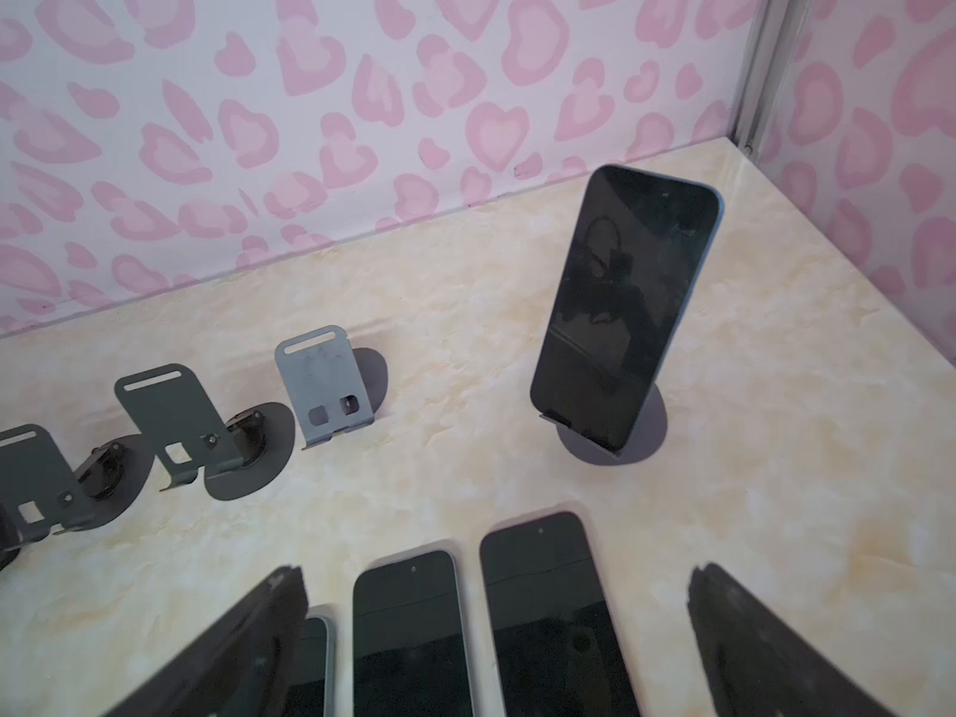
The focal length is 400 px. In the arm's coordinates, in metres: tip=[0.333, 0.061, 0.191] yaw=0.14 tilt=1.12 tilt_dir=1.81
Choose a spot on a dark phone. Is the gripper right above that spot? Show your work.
Dark phone: at (649, 217)
Where the gripper would land: (552, 642)
Error right in the image ≈ 0.079 m
Error up in the image ≈ 0.164 m
Image right, in the arm's axes = (cos(yaw), sin(yaw)) = (cos(0.14), sin(0.14)) = (0.990, 0.140)
Image up, in the arm's axes = (-sin(yaw), cos(yaw)) = (-0.140, 0.990)
Move = error right · image right + error up · image up = 0.079 · (0.990, 0.140) + 0.164 · (-0.140, 0.990) = (0.055, 0.173) m
New position = tip + move = (0.333, 0.061) + (0.055, 0.173) = (0.388, 0.234) m
Distance to move = √(0.055² + 0.173²) = 0.182 m
Lined up (within 0.02 m)? 0.182 ≥ 0.02, so no
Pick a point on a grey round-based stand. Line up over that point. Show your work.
Grey round-based stand: at (649, 431)
Where the gripper would land: (552, 642)
Error right in the image ≈ 0.083 m
Error up in the image ≈ 0.121 m
Image right, in the arm's axes = (cos(yaw), sin(yaw)) = (cos(0.14), sin(0.14)) = (0.990, 0.140)
Image up, in the arm's axes = (-sin(yaw), cos(yaw)) = (-0.140, 0.990)
Move = error right · image right + error up · image up = 0.083 · (0.990, 0.140) + 0.121 · (-0.140, 0.990) = (0.065, 0.131) m
New position = tip + move = (0.333, 0.061) + (0.065, 0.131) = (0.398, 0.192) m
Distance to move = √(0.065² + 0.131²) = 0.146 m
Lined up to begin with (within 0.02 m)? 0.146 ≥ 0.02, so no
